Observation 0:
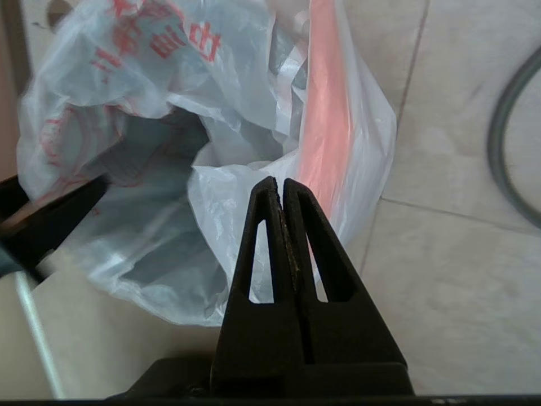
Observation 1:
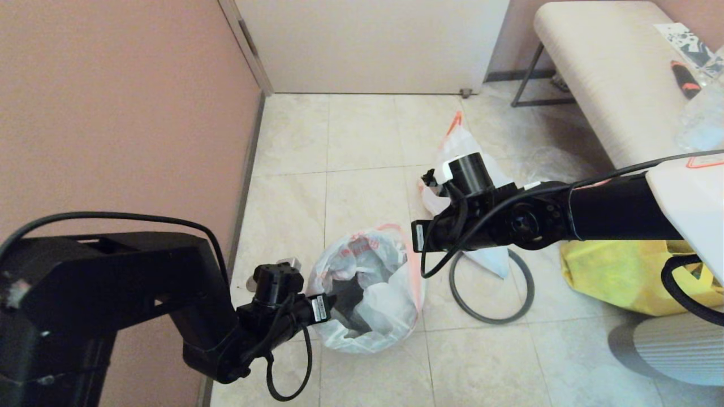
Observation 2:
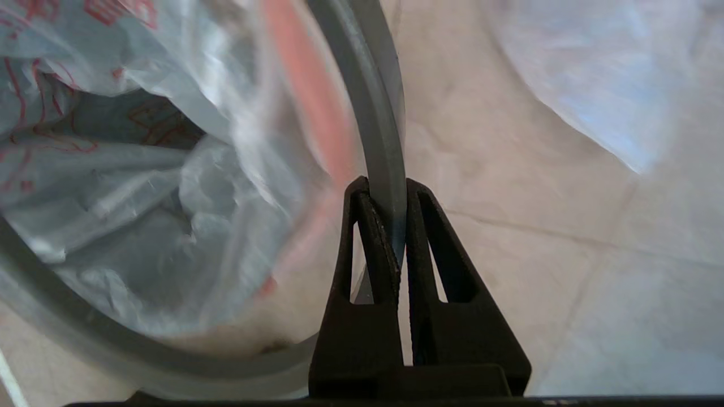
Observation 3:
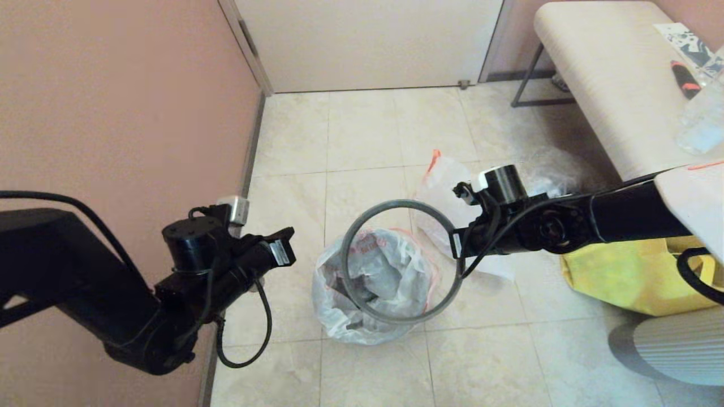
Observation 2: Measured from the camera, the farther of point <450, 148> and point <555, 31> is point <450, 148>.
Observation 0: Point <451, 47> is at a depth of 407 mm.
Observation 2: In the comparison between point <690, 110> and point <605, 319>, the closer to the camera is point <690, 110>.
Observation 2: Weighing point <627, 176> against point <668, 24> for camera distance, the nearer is point <668, 24>.
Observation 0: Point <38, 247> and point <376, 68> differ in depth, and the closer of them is point <38, 247>.
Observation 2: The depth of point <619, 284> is 460 mm.
